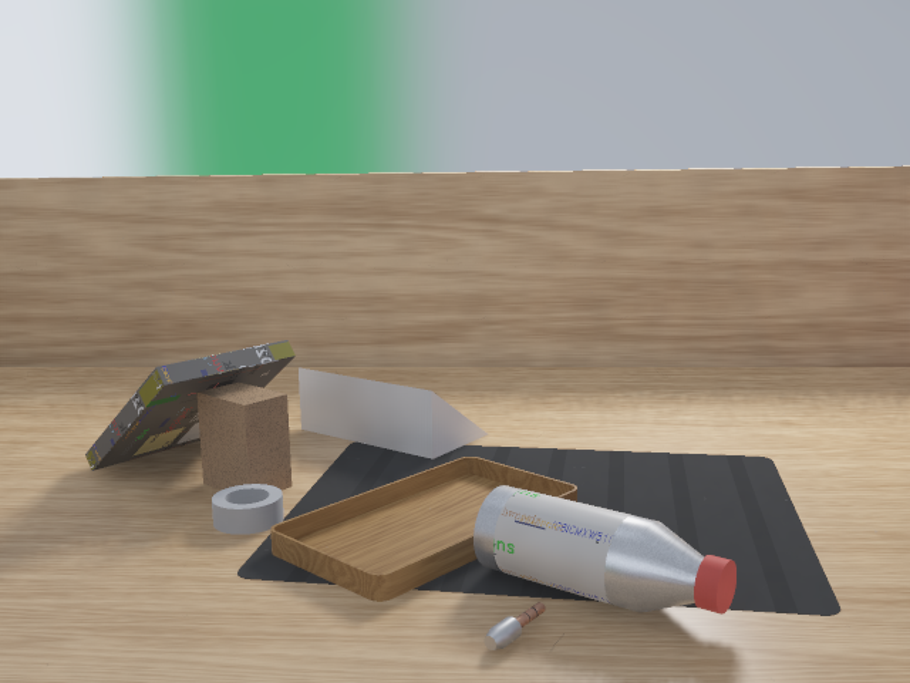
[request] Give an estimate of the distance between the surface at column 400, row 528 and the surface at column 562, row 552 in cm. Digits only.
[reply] 16
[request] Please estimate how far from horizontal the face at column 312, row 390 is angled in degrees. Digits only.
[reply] 90
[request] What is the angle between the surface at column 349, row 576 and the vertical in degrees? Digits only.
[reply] 0
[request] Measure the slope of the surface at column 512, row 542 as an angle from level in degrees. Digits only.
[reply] 79
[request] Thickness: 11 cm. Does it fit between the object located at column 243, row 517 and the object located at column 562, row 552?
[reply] yes
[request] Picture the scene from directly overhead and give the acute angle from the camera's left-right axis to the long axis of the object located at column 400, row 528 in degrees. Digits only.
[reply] 47
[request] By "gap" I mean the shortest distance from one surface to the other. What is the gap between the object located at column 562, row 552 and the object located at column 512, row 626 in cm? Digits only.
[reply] 2
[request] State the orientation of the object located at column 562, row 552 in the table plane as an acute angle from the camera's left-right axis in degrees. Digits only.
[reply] 36
